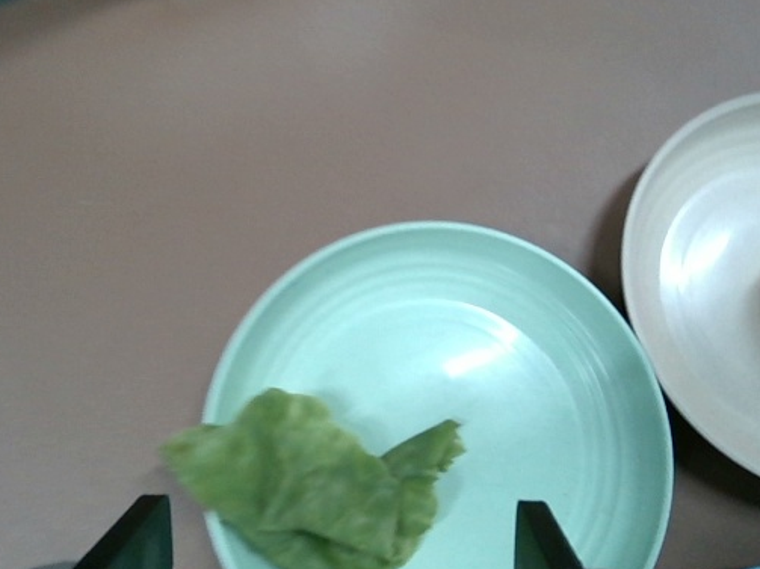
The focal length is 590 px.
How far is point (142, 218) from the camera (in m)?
0.291
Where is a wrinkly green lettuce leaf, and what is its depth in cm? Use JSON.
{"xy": [337, 515], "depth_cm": 24.3}
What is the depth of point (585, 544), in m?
0.254
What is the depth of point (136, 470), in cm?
26.3
